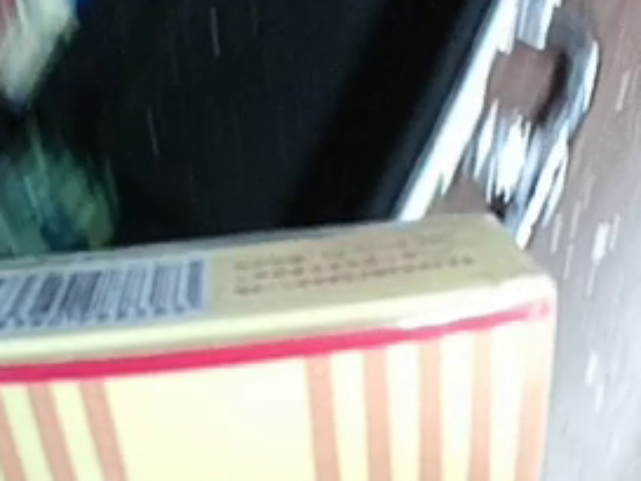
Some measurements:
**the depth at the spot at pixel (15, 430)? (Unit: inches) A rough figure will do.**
Depth: 3 inches.

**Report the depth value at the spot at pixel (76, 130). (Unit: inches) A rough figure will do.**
Maybe 9 inches.

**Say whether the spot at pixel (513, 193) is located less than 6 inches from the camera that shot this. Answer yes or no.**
no

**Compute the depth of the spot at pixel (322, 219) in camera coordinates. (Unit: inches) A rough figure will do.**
It's 9 inches away.

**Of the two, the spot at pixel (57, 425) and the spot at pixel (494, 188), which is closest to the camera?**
the spot at pixel (57, 425)

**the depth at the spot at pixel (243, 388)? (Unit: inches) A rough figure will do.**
It's about 3 inches away.

